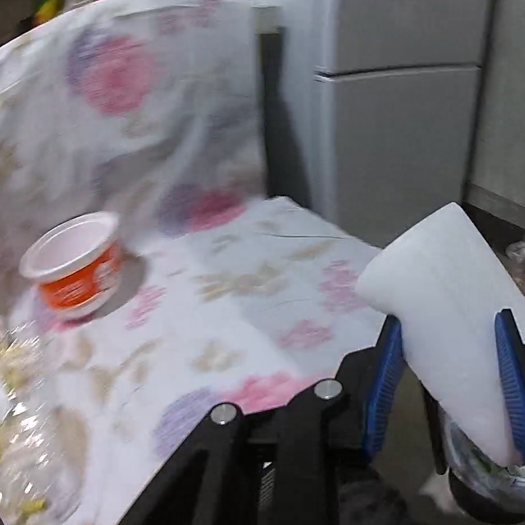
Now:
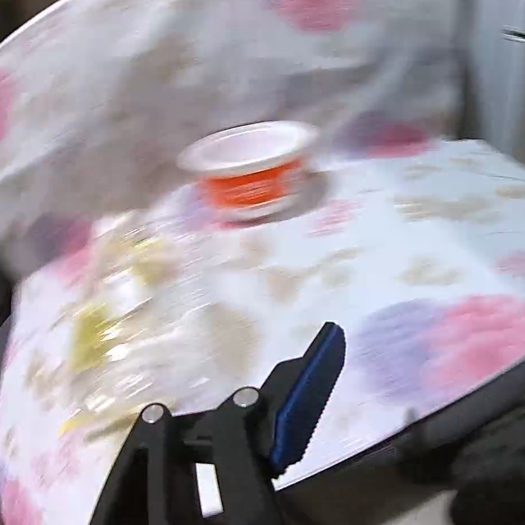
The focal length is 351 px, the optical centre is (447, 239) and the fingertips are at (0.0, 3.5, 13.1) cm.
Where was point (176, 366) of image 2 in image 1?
[40, 465]
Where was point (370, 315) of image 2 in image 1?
[163, 410]
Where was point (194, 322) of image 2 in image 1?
[46, 424]
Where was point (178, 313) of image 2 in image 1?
[35, 416]
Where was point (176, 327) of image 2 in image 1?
[35, 430]
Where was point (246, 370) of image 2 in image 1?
[84, 465]
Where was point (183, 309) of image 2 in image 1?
[38, 412]
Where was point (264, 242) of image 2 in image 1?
[91, 340]
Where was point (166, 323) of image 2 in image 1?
[28, 427]
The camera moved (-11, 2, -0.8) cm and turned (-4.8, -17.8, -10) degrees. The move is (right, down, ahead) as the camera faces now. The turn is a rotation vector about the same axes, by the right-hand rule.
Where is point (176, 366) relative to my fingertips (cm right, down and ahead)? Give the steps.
In image 1: (40, 465)
Lens distortion: too large to triangulate
Depth by eye ≈ 19.0 cm
Right of the camera ≈ -20.2 cm
Down from the camera ≈ 9.4 cm
From the fingertips = (right, down, depth) - fingertips = (-20.2, 9.4, 19.0) - (0.0, 3.5, 13.1) = (-20.2, 5.9, 5.9) cm
If I closed now, would that point be between the fingertips? no
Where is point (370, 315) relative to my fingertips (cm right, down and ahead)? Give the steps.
In image 1: (163, 410)
Lens distortion: too large to triangulate
Depth by eye ≈ 25.9 cm
Right of the camera ≈ -5.9 cm
Down from the camera ≈ 5.8 cm
From the fingertips = (right, down, depth) - fingertips = (-5.9, 5.8, 25.9) - (0.0, 3.5, 13.1) = (-5.9, 2.3, 12.8) cm
If I closed now, would that point be between the fingertips? no
